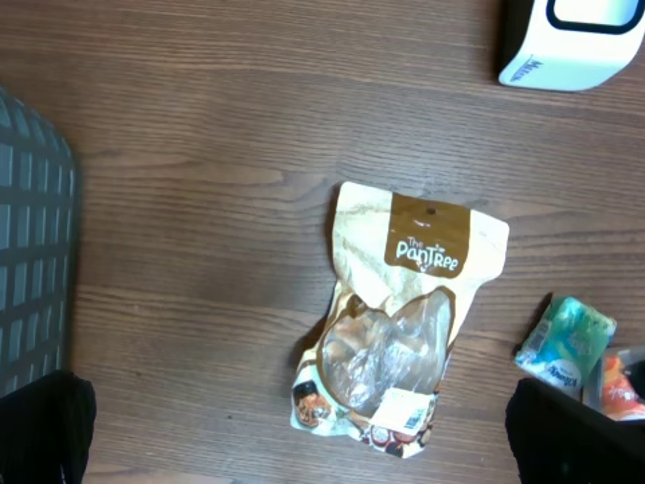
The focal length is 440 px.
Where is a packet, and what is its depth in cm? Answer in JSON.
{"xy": [417, 248], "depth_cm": 35.3}
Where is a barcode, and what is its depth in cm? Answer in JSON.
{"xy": [414, 421], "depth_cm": 37.3}
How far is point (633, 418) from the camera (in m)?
0.346
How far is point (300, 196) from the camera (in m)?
0.394
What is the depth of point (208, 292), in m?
0.395
